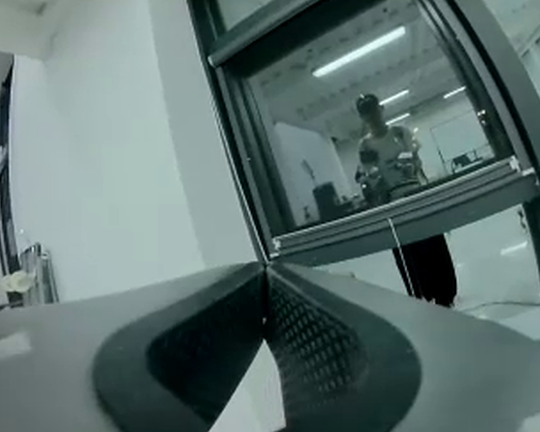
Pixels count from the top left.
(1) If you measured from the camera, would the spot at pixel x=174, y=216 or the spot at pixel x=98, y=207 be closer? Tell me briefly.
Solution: The spot at pixel x=174, y=216, it seems.
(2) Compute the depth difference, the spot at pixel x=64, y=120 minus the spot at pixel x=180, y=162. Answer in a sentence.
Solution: The spot at pixel x=64, y=120 is 412 mm farther back.
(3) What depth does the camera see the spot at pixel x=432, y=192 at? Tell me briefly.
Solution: 634 mm or so.
